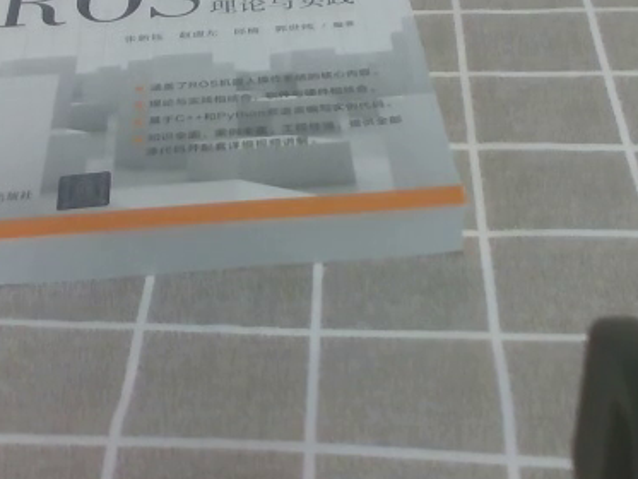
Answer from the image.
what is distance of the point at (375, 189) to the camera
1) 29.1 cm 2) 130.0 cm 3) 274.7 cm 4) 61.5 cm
1
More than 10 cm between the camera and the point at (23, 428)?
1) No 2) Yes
2
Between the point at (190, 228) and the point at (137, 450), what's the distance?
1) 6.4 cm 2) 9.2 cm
1
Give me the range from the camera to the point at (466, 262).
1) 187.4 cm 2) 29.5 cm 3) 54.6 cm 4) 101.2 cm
2
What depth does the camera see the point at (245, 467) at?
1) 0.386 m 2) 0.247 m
2
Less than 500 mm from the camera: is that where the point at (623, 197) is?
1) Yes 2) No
1
